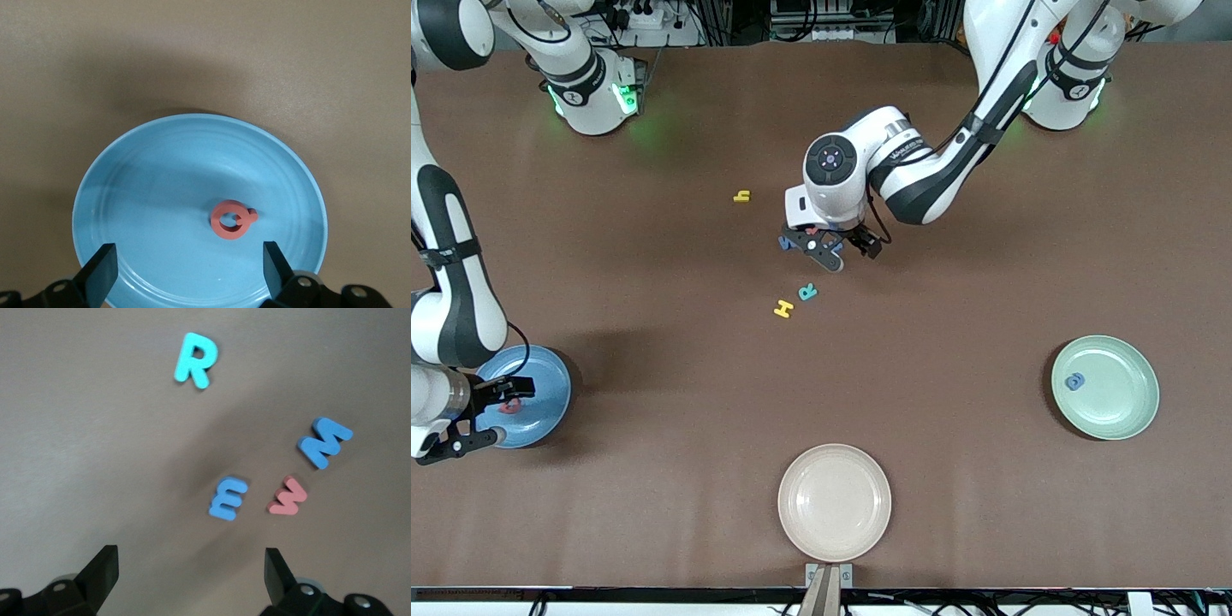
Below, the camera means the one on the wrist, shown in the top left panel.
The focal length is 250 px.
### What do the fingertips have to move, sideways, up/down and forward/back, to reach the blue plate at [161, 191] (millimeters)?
Move 26 mm left, 25 mm up and 43 mm forward.

